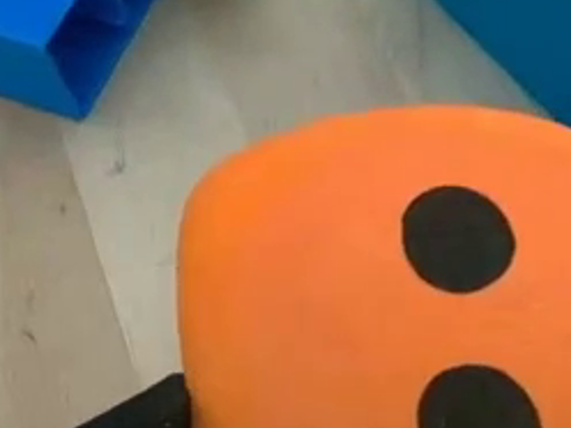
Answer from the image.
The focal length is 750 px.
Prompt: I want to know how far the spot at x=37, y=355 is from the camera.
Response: 18.6 cm

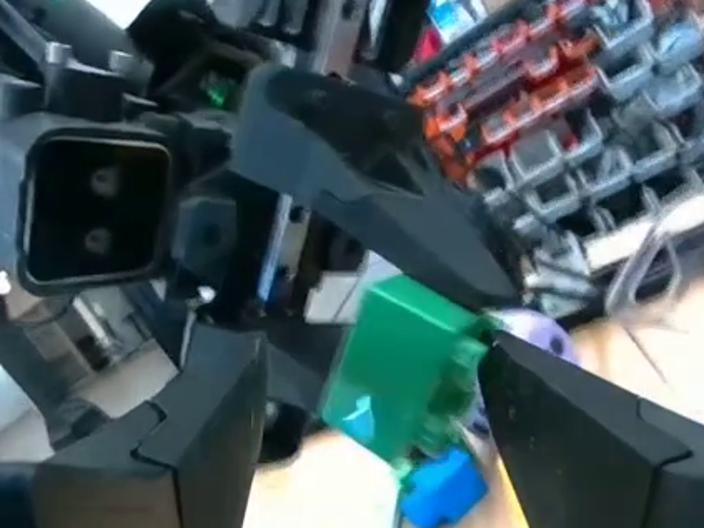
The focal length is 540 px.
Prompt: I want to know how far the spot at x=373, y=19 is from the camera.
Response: 17.0 cm

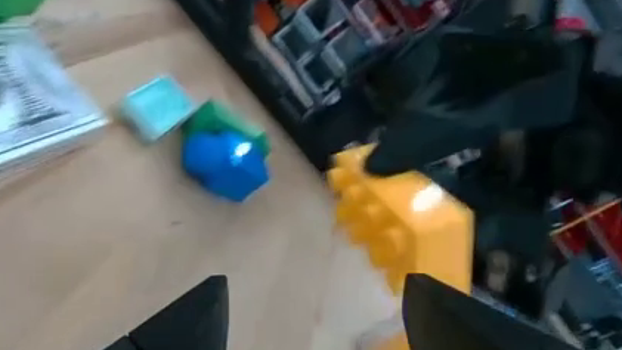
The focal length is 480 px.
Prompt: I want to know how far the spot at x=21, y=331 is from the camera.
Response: 16.3 cm

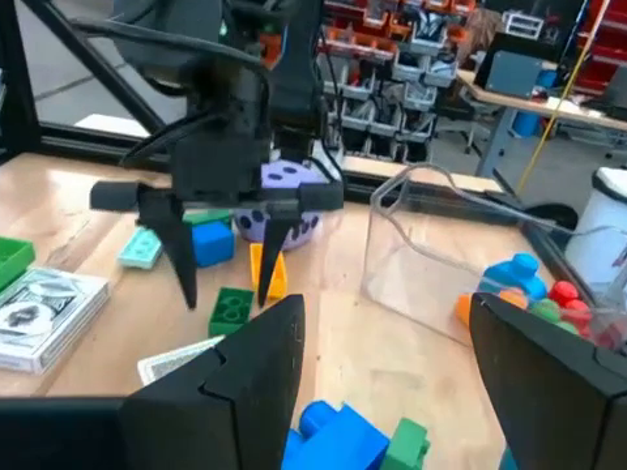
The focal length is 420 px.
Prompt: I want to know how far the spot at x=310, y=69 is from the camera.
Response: 51.4 cm

